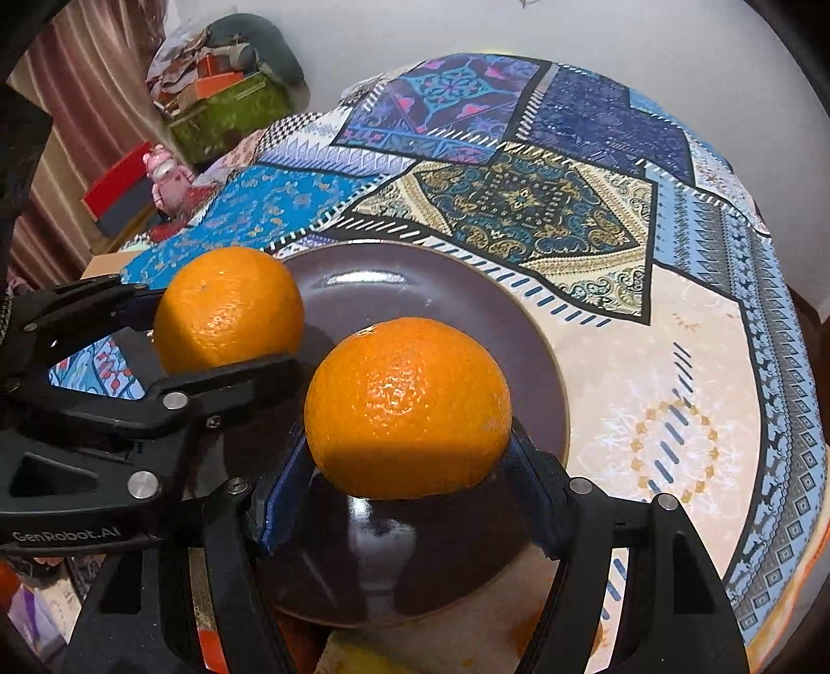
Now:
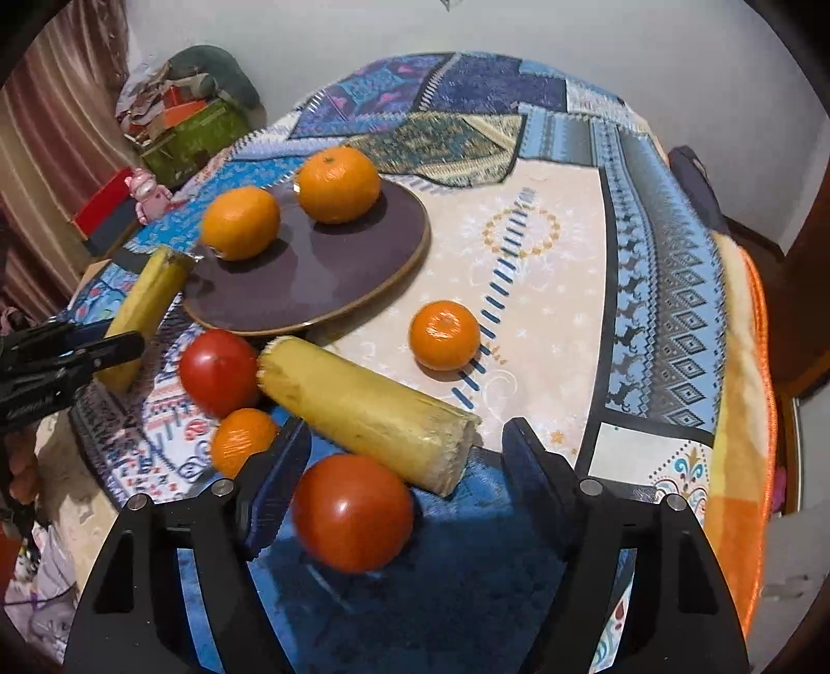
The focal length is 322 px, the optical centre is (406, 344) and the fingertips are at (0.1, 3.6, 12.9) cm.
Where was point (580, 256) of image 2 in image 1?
[725, 513]
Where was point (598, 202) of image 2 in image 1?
[754, 404]
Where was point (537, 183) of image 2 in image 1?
[687, 334]
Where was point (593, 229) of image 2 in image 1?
[745, 465]
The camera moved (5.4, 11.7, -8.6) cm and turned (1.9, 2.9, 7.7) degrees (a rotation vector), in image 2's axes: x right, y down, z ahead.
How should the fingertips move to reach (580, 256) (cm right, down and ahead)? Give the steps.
In image 1: (725, 513)
Lens distortion: too large to triangulate
Depth ~ 17.1 cm
Right of the camera ~ 10.7 cm
Down from the camera ~ -5.4 cm
From the fingertips = (right, down, depth) - fingertips = (10.7, -5.4, 17.1) - (0.1, 3.6, 12.9) = (10.6, -9.0, 4.2) cm
Between the fingers? no
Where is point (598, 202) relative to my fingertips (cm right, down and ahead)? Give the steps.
In image 1: (754, 404)
Lens distortion: too large to triangulate
Depth ~ 19.6 cm
Right of the camera ~ 14.8 cm
Down from the camera ~ -10.9 cm
From the fingertips = (right, down, depth) - fingertips = (14.8, -10.9, 19.6) - (0.1, 3.6, 12.9) = (14.7, -14.5, 6.7) cm
Between the fingers? no
